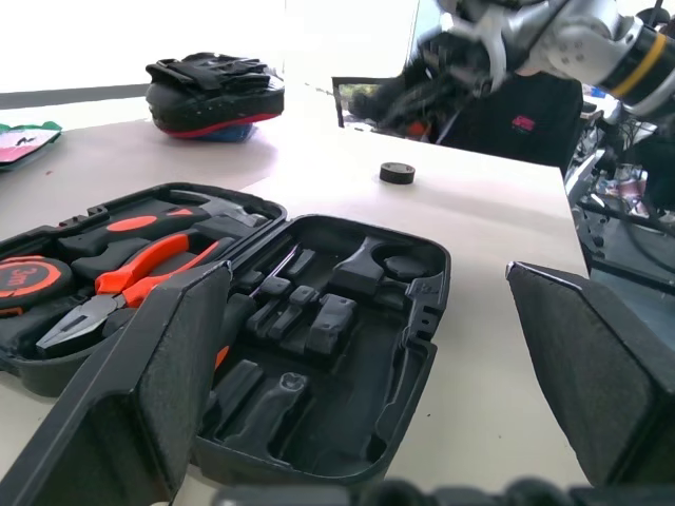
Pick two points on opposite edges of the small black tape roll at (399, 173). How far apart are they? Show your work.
Real size ≈ 4.6 cm
Endpoints: (380, 171), (414, 175)
Apparent size = √((414 − 380)² + (175 − 171)²) = 34 px
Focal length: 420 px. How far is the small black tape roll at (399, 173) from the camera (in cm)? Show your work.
Distance from the camera = focal length × real size ÷ apparent size = 420 × 4.6 ÷ 34 = 56.8 cm
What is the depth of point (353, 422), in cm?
19.7
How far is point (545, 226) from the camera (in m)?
0.475
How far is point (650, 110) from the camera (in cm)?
33.6
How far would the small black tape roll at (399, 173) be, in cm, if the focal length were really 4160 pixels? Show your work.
Distance from the camera = focal length × real size ÷ apparent size = 4160 × 4.6 ÷ 34 = 562.8 cm
